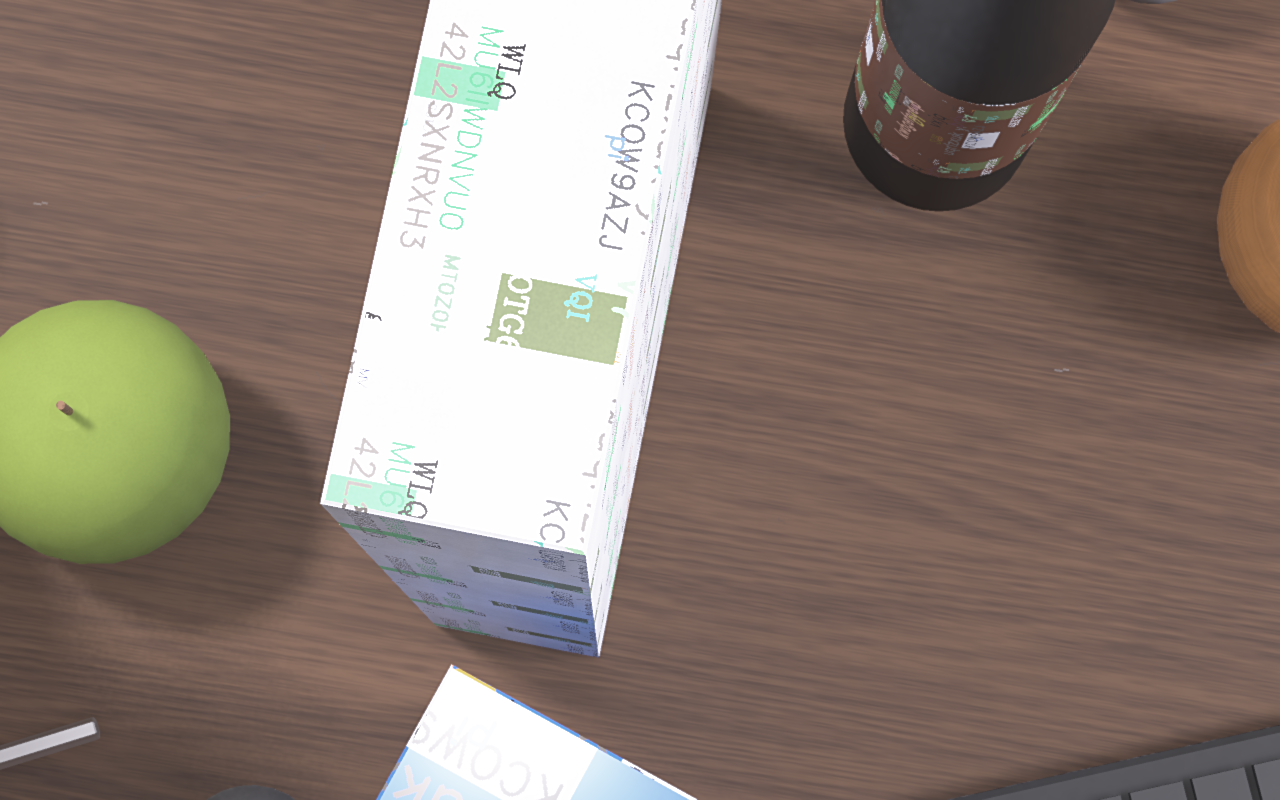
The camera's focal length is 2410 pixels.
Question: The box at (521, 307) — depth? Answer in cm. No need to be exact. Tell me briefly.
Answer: About 46 centimetres from the camera.

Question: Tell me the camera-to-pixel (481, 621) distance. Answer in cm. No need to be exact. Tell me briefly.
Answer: About 68 centimetres.

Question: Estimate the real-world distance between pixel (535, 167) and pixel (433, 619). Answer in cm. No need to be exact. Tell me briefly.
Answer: Looks like 27 centimetres.

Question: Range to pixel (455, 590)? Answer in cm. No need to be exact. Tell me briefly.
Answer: Pixel (455, 590) sits about 59 centimetres away.

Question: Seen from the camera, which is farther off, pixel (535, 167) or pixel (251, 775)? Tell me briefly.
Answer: Probably pixel (251, 775).

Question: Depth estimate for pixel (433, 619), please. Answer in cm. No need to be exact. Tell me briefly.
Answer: That's 71 centimetres.

